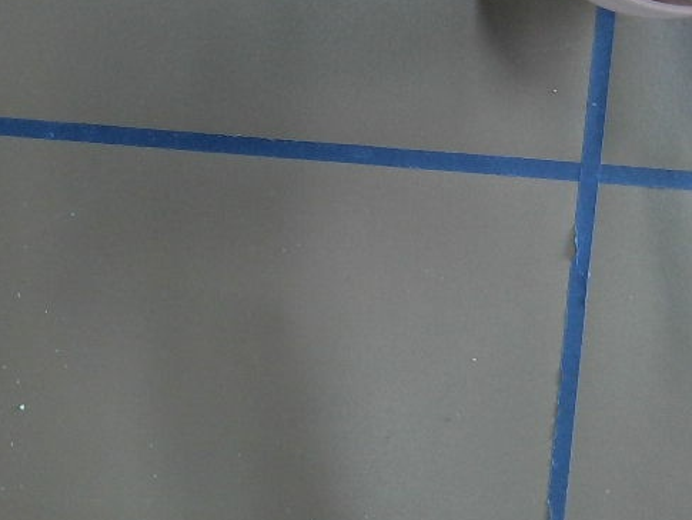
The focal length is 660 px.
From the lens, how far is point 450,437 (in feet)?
1.202

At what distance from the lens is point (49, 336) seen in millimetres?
362

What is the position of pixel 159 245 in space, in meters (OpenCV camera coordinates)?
(-0.102, -0.008, 0.358)

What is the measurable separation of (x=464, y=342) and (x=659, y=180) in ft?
0.443

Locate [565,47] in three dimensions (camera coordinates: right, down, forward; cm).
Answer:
(11.7, -11.3, 34.9)

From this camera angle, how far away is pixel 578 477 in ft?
1.207

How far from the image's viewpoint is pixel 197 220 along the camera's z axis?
35.7cm

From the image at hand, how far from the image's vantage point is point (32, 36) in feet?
1.144

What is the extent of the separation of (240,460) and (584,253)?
219mm

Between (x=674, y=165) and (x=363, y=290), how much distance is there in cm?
17.9

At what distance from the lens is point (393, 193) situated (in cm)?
35.5

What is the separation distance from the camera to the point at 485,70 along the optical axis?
1.148 feet

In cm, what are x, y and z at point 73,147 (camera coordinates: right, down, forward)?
(-14.8, -6.1, 35.4)

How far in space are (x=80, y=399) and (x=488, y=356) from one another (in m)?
0.225

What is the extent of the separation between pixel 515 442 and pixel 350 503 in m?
0.097

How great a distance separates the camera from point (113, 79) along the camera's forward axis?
0.350 m

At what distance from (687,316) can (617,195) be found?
7.6cm

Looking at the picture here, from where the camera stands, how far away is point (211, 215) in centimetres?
35.6
